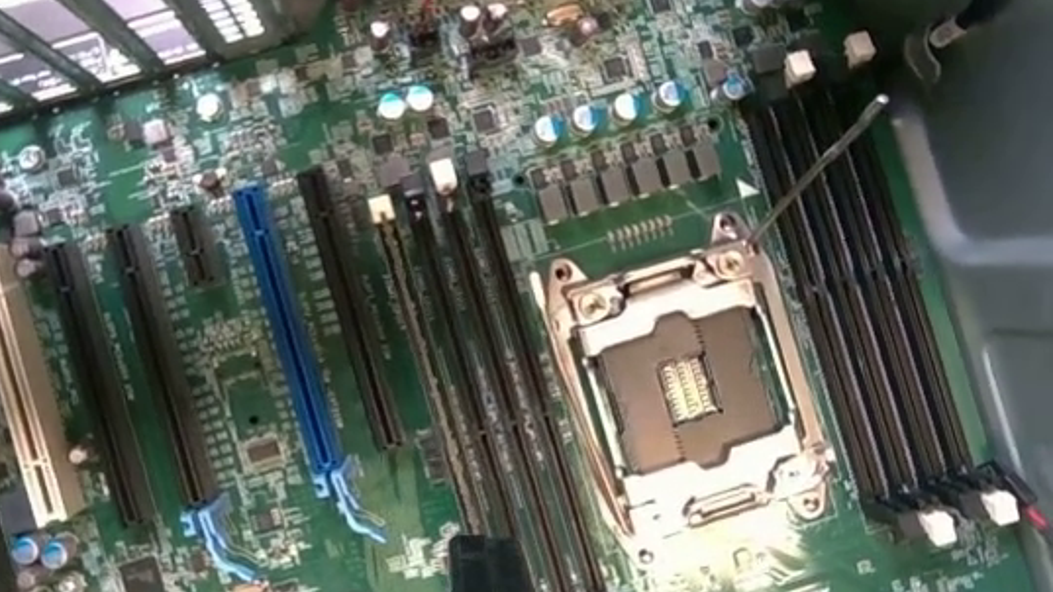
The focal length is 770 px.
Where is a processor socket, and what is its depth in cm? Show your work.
Position in the image: (675, 355)
Edges: (651, 266), (725, 518)
Size in the image = √((725 − 651)² + (518 − 266)²) = 263 px
True size ≈ 8.3 cm
Distance = focal length × true size / size in the image = 770 × 8.3 / 263 = 24.3 cm
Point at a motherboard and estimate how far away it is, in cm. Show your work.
Position in the image: (293, 316)
Edges: (6, 531), (934, 267)
Size in the image = √((934 − 6)² + (531 − 267)²) = 965 px
True size ≈ 30.8 cm
Distance = focal length × true size / size in the image = 770 × 30.8 / 965 = 24.6 cm
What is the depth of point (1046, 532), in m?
0.234
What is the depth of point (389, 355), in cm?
24.5
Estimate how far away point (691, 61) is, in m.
0.252
